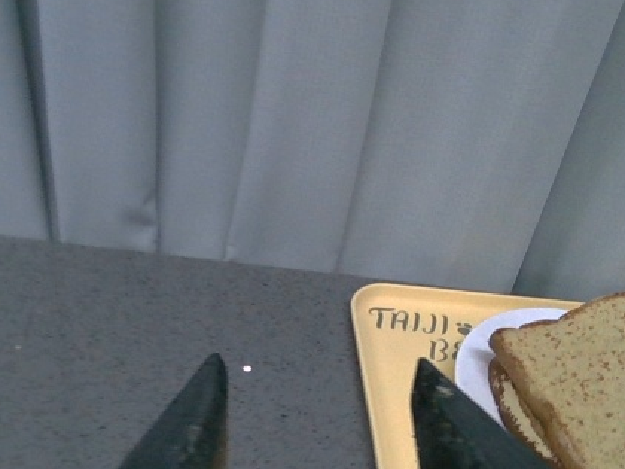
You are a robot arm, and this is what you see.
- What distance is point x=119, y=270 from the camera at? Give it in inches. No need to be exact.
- The camera is 19 in from point x=119, y=270.
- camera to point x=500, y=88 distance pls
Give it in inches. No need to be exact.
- It's roughly 17 in from the lens.
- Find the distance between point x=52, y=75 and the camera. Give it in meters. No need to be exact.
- Its depth is about 0.41 m.
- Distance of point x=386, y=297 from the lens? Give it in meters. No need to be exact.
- I'd estimate 0.50 m.
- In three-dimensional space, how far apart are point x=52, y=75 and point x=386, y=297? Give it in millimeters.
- Looks like 310 mm.
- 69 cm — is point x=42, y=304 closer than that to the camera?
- Yes
